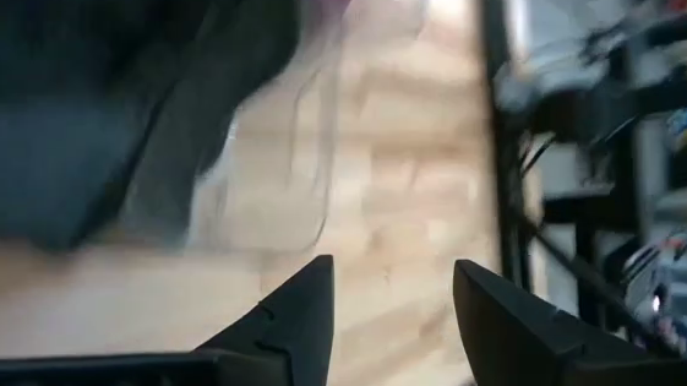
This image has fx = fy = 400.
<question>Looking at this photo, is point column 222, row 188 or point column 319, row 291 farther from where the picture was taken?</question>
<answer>point column 222, row 188</answer>
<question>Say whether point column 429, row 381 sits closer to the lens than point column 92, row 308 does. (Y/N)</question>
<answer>N</answer>
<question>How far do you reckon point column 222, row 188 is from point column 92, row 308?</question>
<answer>about 11.8 cm</answer>
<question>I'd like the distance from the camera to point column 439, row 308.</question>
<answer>about 52.9 cm</answer>
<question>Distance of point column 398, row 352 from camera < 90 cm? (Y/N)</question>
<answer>Y</answer>
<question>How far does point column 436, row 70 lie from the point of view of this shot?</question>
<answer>about 52.7 cm</answer>
